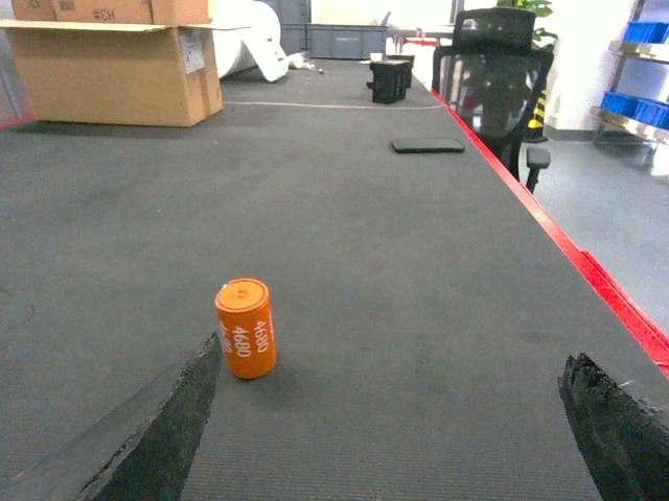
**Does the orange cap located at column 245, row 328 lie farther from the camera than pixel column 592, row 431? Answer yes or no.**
yes

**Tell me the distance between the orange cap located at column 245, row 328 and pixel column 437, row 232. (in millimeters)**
approx. 387 mm

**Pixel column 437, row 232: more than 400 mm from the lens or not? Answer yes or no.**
yes

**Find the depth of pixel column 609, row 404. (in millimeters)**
approx. 84 mm

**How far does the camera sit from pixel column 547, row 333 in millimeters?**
approx. 440 mm

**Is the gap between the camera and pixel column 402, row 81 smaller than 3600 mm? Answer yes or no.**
yes

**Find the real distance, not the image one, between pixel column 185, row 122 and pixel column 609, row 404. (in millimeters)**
approx. 1220 mm

